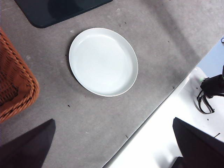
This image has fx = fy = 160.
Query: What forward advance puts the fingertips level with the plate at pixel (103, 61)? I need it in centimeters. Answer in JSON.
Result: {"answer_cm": 31.0}
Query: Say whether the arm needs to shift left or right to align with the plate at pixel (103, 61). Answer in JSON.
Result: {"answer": "left"}
